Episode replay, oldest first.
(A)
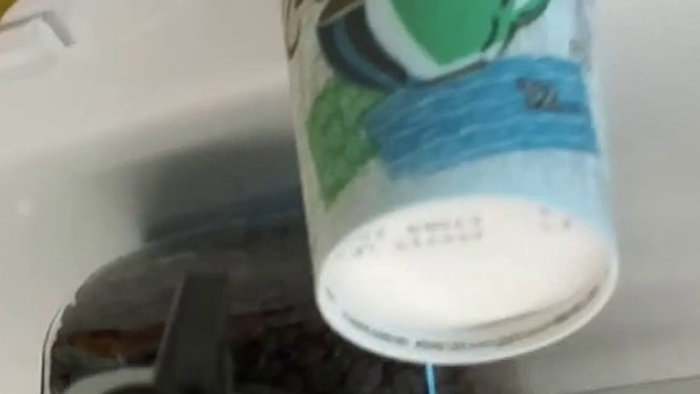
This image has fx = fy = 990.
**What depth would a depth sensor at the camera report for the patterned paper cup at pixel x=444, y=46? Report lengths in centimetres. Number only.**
21.3

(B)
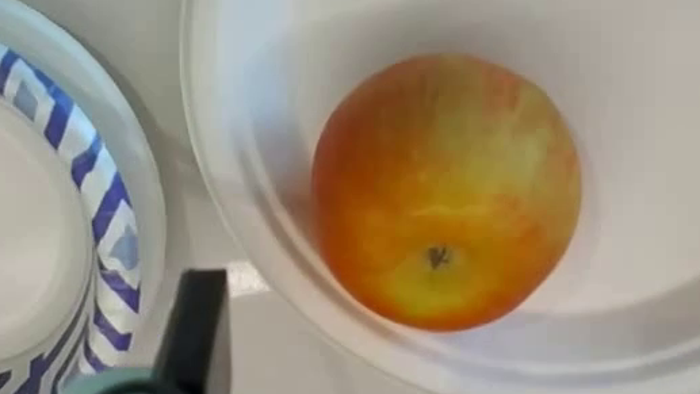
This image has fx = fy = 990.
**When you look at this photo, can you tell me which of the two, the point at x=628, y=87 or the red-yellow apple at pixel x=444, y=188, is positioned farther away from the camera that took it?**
point at x=628, y=87

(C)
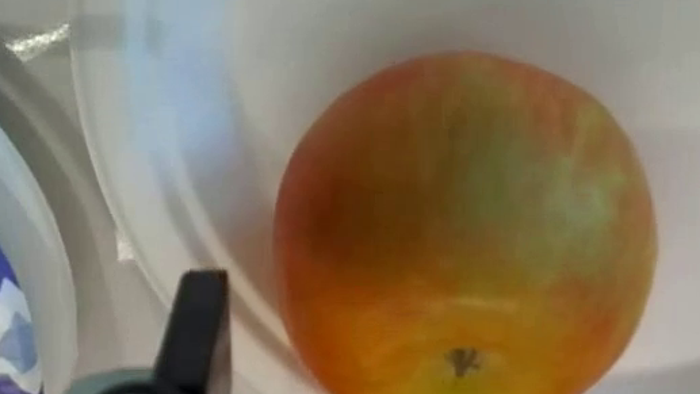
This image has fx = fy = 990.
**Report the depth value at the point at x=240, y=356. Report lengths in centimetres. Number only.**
23.6

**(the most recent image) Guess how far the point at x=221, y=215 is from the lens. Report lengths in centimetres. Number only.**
23.3

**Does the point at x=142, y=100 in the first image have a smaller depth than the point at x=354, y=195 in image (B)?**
No.

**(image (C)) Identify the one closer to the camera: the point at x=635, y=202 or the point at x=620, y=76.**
point at x=635, y=202

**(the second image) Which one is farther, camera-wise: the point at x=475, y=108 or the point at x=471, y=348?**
point at x=471, y=348

